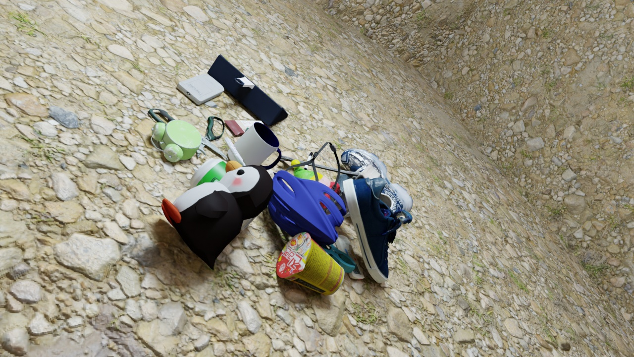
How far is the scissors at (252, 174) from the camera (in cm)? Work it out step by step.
Edge pixels: (226, 138), (256, 215)
Actual size across the line of sight ≈ 17.7 cm
Size in the image = √((256 - 226)² + (215 - 138)²) = 83 px
Focal length ≈ 450 px
Depth = focal length × actual size / size in the image = 450 × 17.7 / 83 = 96.0 cm
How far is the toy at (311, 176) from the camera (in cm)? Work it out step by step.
Edge pixels: (292, 160), (325, 211)
Actual size across the line of sight ≈ 15.6 cm
Size in the image = √((325 - 292)² + (211 - 160)²) = 61 px
Depth = focal length × actual size / size in the image = 450 × 15.6 / 61 = 115.1 cm
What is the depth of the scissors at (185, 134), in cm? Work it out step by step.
Edge pixels: (152, 132), (224, 132)
Actual size across the line of sight ≈ 17.0 cm
Size in the image = 224 - 152 = 72 px
Depth = focal length × actual size / size in the image = 450 × 17.0 / 72 = 106.2 cm
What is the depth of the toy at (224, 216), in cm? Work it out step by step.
Edge pixels: (264, 167), (188, 247)
Actual size across the line of sight ≈ 19.3 cm
Size in the image = √((264 - 188)² + (247 - 167)²) = 110 px
Depth = focal length × actual size / size in the image = 450 × 19.3 / 110 = 79.0 cm
